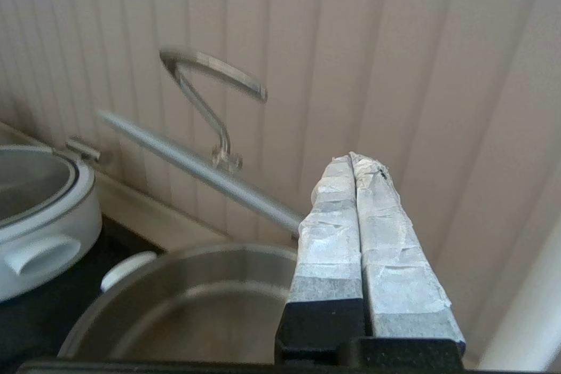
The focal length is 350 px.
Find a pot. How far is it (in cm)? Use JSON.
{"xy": [57, 180], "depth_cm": 61.2}
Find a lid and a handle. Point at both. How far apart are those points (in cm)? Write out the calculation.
Lid: pixel (28, 175), depth ≈ 64.2 cm
Handle: pixel (47, 254), depth ≈ 50.4 cm
Offset across the image ≈ 19.0 cm
Depth offset = 64.2 − 50.4 = 13.8 cm
Distance = √(offset across the image² + depth offset²) = √(19.0² + 13.8²) = 23.5 cm
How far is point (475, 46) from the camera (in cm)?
34.1
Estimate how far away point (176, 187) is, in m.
0.677
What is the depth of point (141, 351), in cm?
43.2
